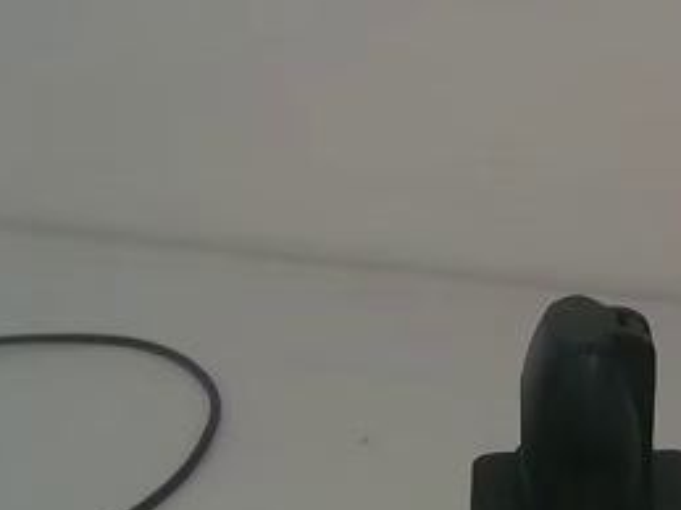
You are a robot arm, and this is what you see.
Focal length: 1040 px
<question>So how much further back is the spot at <90, 411> than the spot at <343, 482>, then?
A) 2.9 cm
B) 4.4 cm
C) 10.3 cm
D) 6.7 cm</question>
<answer>D</answer>
<question>the depth at the spot at <209, 306>?
A) 121.8 cm
B) 58.0 cm</question>
<answer>B</answer>
<question>The spot at <164, 424> is how far from the camera?
A) 13.9 cm
B) 26.3 cm
C) 49.8 cm
D) 7.3 cm</question>
<answer>C</answer>
<question>I want to know how far the spot at <516, 106> is from the camera.
A) 53.7 cm
B) 92.5 cm</question>
<answer>A</answer>
<question>Along the viewing direction, how far away is the spot at <358, 85>?
A) 207.5 cm
B) 56.7 cm
C) 108.5 cm
D) 29.6 cm</question>
<answer>B</answer>
